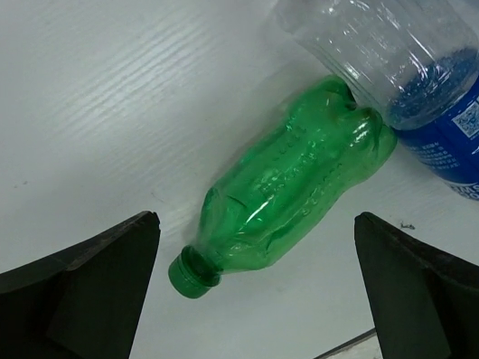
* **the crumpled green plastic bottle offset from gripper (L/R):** right 1.5 cm
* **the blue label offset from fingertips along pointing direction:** 4.6 cm
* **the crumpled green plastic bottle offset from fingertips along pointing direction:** 3.9 cm
